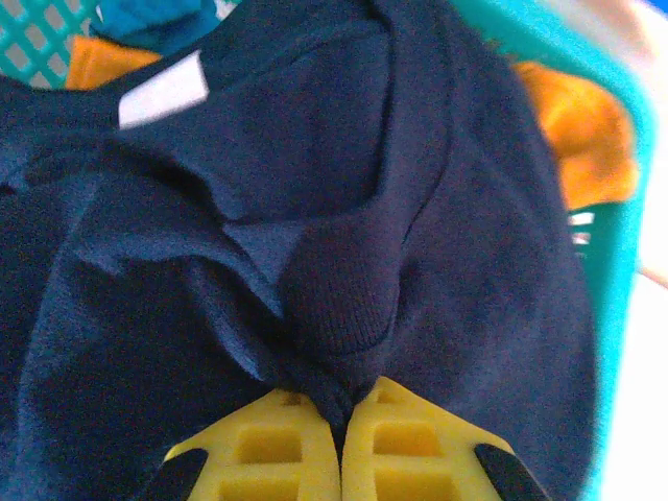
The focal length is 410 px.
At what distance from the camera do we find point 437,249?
11.2 centimetres

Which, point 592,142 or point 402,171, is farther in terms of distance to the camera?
point 592,142

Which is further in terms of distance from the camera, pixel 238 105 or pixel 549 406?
pixel 549 406

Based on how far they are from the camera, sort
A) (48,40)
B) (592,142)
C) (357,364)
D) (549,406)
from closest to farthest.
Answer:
1. (357,364)
2. (549,406)
3. (48,40)
4. (592,142)

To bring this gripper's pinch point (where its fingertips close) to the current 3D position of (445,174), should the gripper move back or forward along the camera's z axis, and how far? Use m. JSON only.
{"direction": "forward", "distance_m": 0.023}

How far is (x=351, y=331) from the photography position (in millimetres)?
82

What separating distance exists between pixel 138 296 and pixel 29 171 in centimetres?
4.7

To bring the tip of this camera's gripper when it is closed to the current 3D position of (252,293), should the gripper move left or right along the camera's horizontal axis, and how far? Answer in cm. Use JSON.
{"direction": "left", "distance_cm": 1.9}

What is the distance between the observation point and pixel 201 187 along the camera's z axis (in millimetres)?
91

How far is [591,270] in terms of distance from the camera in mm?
167

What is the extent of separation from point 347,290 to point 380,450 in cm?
3.0

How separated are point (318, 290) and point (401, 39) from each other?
82 millimetres

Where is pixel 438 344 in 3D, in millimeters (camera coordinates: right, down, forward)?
(26, 24, 103)

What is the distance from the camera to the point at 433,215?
0.113 metres

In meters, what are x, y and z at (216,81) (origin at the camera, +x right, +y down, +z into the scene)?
(-0.032, -0.046, 0.111)

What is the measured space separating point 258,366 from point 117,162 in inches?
2.30

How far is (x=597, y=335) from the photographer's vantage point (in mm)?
154

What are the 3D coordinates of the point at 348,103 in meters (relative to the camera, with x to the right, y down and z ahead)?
(0.004, -0.038, 0.107)

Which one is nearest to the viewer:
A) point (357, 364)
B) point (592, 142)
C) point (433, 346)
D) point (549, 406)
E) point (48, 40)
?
point (357, 364)

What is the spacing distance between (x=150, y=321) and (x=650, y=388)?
0.332 metres

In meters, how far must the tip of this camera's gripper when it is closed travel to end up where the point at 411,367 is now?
0.019

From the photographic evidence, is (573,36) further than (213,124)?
Yes

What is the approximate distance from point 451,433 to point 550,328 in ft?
0.254

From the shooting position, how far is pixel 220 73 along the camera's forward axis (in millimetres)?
113

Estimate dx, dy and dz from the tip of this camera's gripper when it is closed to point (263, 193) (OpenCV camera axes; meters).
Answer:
(-0.018, -0.048, 0.001)

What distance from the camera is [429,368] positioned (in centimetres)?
10.2

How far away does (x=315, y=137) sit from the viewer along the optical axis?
10.4 cm
